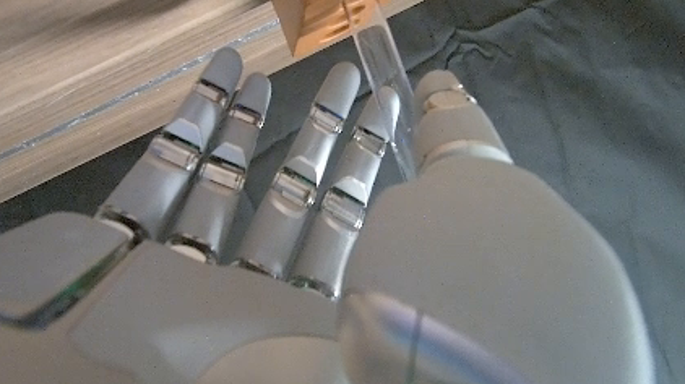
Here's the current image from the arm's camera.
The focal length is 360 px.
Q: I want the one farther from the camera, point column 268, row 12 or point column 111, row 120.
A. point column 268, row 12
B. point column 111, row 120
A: B. point column 111, row 120
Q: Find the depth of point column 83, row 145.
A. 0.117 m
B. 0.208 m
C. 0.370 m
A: C. 0.370 m
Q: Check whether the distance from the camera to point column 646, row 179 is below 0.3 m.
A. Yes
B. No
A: B. No
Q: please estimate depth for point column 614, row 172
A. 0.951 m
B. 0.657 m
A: B. 0.657 m
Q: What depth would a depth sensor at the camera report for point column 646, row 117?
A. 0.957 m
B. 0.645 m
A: B. 0.645 m
